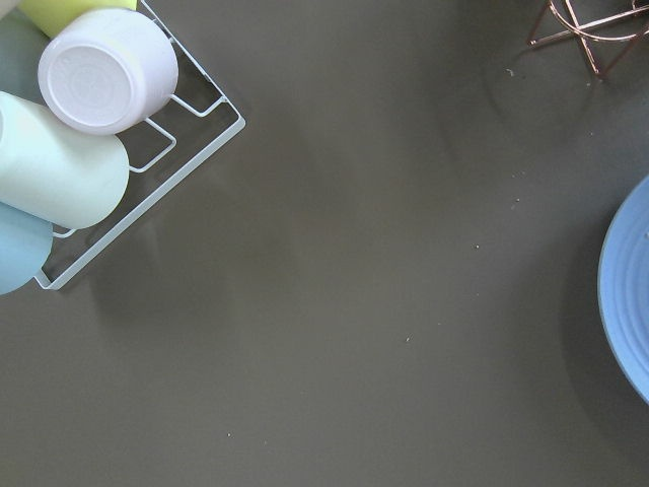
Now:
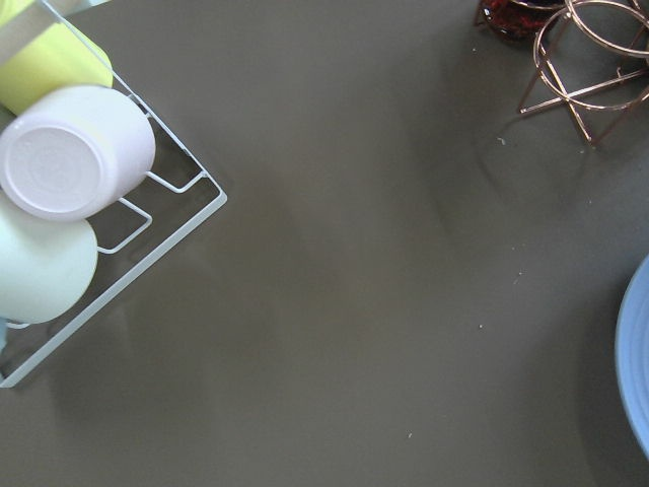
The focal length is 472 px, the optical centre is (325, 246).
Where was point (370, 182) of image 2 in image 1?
[381, 110]
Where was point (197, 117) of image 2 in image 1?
[217, 43]
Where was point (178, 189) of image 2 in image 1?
[200, 113]
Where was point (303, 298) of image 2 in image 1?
[314, 218]
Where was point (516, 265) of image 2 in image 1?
[515, 192]
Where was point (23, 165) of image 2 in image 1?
[64, 82]
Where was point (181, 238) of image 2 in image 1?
[203, 160]
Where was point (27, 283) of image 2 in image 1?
[70, 190]
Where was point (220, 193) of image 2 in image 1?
[239, 118]
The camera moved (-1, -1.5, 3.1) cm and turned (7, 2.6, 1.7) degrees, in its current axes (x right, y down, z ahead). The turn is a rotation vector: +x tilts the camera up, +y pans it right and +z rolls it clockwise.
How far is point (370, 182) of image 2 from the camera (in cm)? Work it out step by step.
Match in image 1: (381, 110)
Lens distortion: small
Corrected for the turn = (381, 110) rotated by (-7, -2.6, -1.7) degrees = (355, 170)
Shift in x = 355 - 370 = -15 px
Pixels from centre = 355 - 325 = 30 px
Depth = (focal length * move right - pixels from centre * move ahead) / shift = (472 * (-1) - 30 * 3.1) / (-15) = (-472 - 93) / (-15) = -565 / (-15) = 37.7 cm
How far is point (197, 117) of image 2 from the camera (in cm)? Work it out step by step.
Match in image 1: (217, 43)
Lens distortion: small
Corrected for the turn = (217, 43) rotated by (-7, -2.6, -1.7) degrees = (194, 110)
Shift in y = 110 - 117 = -7 px, too small to triangulate
Estimated depth ≈ 41.2 cm
